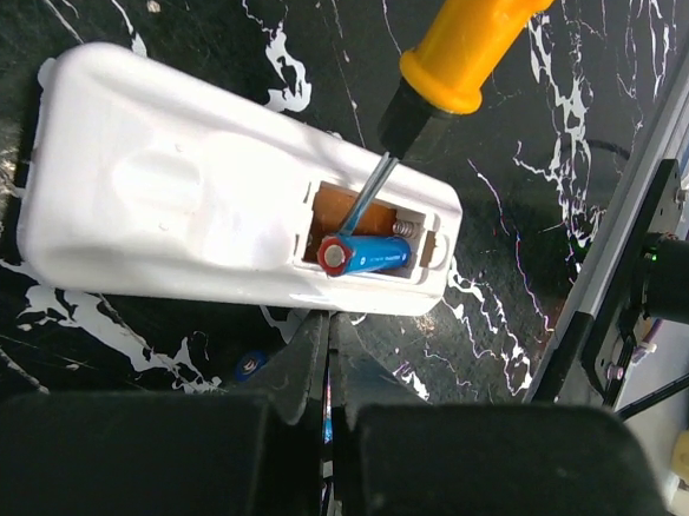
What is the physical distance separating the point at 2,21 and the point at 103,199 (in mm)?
38

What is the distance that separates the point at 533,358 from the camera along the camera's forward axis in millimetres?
276

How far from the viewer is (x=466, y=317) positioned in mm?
217

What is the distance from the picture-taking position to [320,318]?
0.452ft

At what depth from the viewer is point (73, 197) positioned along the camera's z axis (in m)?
0.089

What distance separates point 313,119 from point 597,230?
0.836 feet

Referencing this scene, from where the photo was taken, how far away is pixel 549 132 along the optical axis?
245 mm

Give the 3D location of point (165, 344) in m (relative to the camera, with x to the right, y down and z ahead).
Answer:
(-0.047, 0.023, 0.118)

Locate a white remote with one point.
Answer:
(190,209)

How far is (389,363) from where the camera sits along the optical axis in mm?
96

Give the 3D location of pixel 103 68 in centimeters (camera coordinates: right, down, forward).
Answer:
(-5.0, -3.9, 9.3)

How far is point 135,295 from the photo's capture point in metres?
0.108

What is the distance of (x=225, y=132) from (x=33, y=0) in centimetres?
4.5

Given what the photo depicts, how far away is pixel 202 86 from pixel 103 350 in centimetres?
6.8

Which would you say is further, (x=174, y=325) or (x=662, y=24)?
(x=662, y=24)

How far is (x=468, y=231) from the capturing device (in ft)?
0.681

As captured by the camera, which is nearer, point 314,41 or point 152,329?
point 152,329

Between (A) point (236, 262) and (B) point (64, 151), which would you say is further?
(A) point (236, 262)
